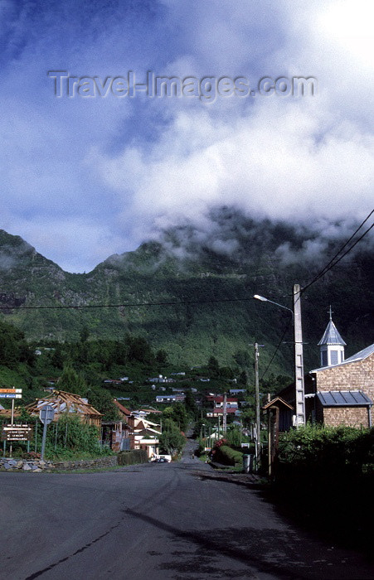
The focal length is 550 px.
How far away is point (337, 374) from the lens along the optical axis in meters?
28.3

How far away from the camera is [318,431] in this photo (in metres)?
13.7

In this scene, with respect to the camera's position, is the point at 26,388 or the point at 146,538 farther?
the point at 26,388

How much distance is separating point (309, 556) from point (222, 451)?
40.7m

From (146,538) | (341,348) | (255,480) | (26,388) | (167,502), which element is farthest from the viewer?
(26,388)

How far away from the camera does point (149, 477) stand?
2388cm

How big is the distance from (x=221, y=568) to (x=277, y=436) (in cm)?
1311

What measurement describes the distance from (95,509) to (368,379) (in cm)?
1987

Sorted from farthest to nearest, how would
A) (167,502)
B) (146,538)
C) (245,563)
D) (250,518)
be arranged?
(167,502)
(250,518)
(146,538)
(245,563)

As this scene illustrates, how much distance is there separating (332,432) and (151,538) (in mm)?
5867

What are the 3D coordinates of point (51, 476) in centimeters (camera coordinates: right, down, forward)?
(-549, 755, 2231)

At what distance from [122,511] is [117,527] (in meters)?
2.12

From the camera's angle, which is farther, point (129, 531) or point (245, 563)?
point (129, 531)

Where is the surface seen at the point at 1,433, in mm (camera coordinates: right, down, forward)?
(-9815, 7602, 29188)

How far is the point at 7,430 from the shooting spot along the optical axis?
28.9m

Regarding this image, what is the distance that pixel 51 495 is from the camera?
14.4 meters

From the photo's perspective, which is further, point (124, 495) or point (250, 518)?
point (124, 495)

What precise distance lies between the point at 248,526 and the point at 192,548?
2.28m

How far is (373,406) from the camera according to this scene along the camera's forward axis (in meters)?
27.1

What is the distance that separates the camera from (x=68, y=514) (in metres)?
11.0

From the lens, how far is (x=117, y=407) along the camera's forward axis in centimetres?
7338

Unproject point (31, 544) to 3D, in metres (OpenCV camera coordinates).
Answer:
(-2.28, 3.72, 8.06)

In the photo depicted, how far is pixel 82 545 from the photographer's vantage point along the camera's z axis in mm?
7945
